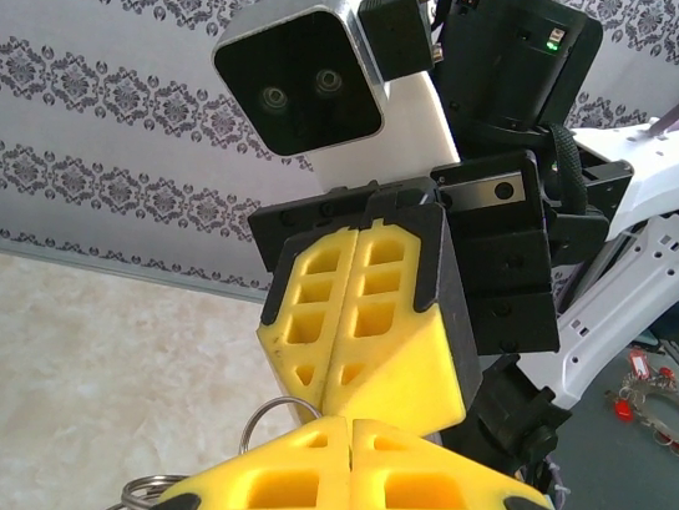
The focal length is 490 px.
depth reading for pixel (677,202): 0.316 m
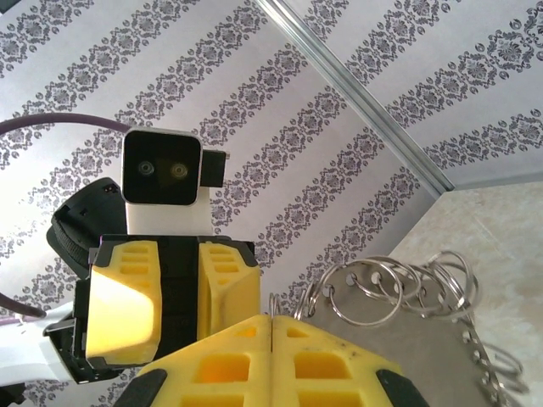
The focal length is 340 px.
depth reading for pixel (301,39): 0.766 m
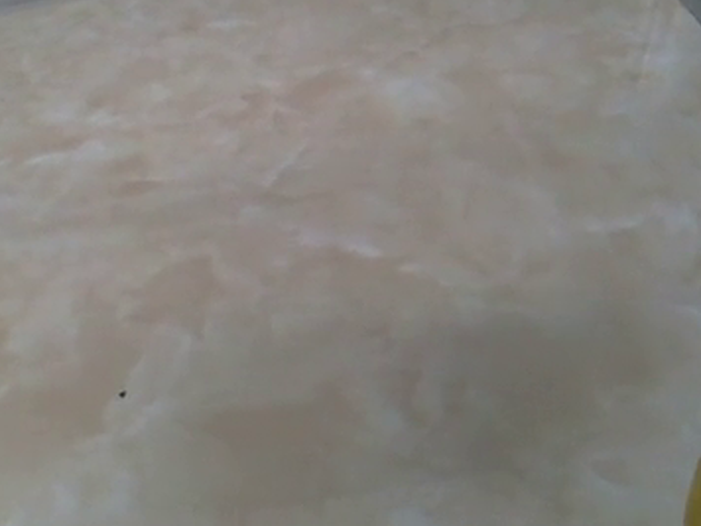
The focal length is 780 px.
depth reading for pixel (103,270): 0.300 m
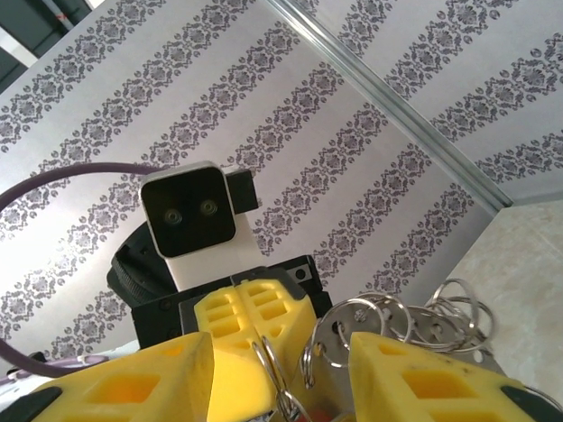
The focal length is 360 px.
depth reading for pixel (479,205): 0.807 m
